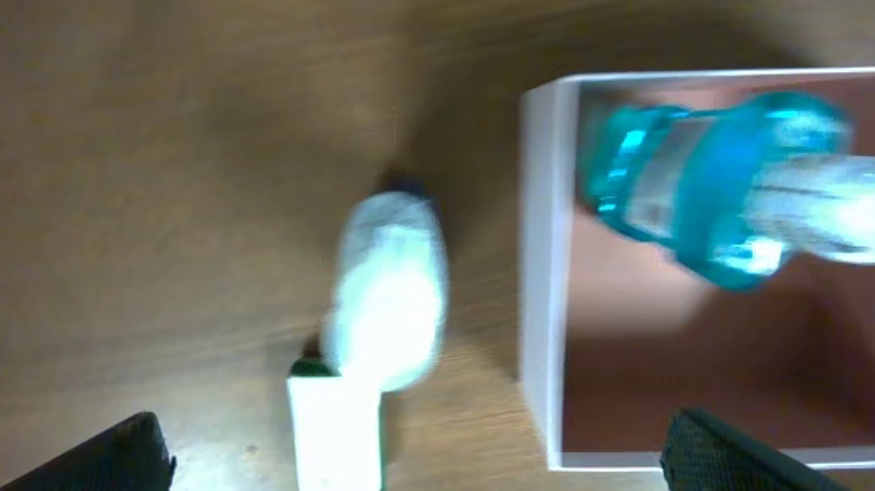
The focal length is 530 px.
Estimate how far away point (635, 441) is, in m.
0.279
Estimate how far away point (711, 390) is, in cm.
33.8
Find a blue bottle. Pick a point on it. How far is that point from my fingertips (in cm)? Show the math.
Where the fingertips would meet: at (418, 438), depth ≈ 9.5 cm
Blue bottle: at (734, 182), depth ≈ 18.5 cm
Ahead = object depth - fingertip depth = 18.5 - 9.5 = 9.0 cm
Right of the fingertips ≈ 11.2 cm
Down from the fingertips ≈ -5.9 cm
Total distance = √(ahead² + right² + down²) = √(9.0² + 11.2² + (-5.9)²) = 15.5 cm
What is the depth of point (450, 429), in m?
0.361
